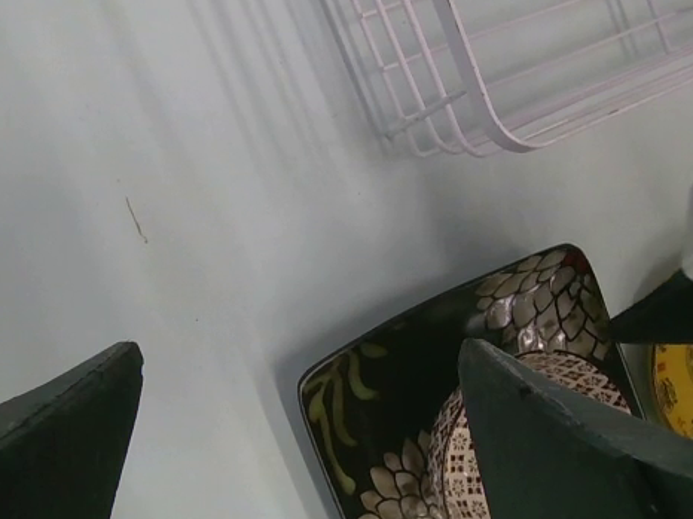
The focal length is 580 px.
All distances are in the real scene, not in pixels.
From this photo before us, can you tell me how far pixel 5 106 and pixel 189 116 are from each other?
0.087 m

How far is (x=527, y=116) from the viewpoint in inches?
14.53

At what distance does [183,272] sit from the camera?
0.966 feet

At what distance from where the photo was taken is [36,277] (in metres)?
0.270

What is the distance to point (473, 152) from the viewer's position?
1.095 ft

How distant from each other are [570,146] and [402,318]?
0.167m

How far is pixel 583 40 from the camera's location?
386 mm

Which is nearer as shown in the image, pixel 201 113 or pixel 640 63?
pixel 201 113

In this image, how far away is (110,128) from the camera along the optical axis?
0.932 feet

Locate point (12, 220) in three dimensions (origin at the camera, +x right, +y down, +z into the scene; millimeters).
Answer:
(-159, -19, 267)

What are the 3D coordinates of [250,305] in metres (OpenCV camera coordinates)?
(-0.051, 0.025, 0.306)

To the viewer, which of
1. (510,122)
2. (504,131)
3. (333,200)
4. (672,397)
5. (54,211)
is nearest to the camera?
(504,131)

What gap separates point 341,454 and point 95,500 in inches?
7.97

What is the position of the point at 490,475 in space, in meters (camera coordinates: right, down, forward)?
(0.031, 0.047, 0.126)

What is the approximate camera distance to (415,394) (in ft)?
1.078

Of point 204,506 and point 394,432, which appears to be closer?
point 204,506

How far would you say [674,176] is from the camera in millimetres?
409

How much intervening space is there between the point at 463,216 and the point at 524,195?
0.045 meters

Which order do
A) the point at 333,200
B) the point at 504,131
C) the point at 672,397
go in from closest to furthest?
the point at 504,131
the point at 333,200
the point at 672,397

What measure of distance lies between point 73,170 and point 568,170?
0.959 ft

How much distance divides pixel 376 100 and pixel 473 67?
116 millimetres

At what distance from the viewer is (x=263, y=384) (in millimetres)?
307

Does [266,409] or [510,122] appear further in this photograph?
[510,122]
